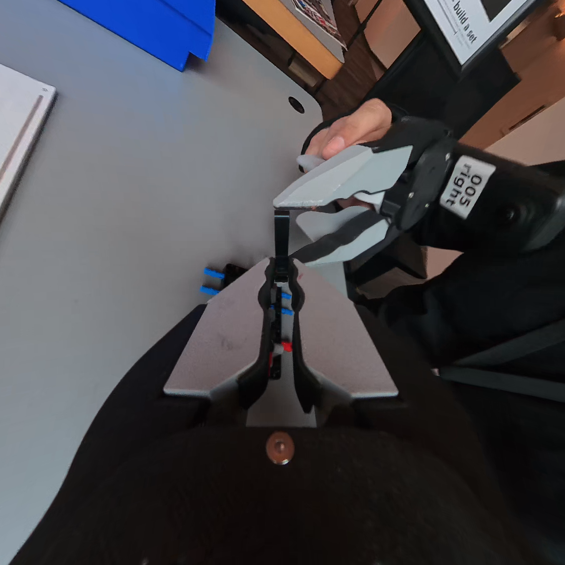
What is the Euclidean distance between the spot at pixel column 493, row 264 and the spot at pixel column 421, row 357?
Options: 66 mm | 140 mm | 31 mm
140 mm
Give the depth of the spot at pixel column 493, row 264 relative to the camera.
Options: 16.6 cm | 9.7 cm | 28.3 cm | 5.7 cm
28.3 cm
